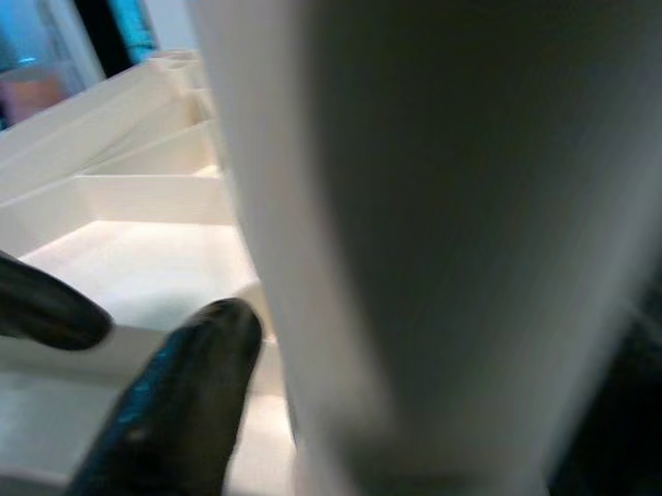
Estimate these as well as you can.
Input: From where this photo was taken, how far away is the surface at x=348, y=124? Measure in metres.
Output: Approx. 0.06 m
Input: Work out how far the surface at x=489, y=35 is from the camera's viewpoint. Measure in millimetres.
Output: Approx. 53 mm
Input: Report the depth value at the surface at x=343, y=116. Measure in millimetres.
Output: Approx. 61 mm
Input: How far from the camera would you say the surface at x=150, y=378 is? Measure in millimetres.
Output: Approx. 62 mm
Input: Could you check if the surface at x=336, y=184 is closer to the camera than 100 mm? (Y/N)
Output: Y
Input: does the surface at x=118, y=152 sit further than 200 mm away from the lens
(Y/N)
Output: Y
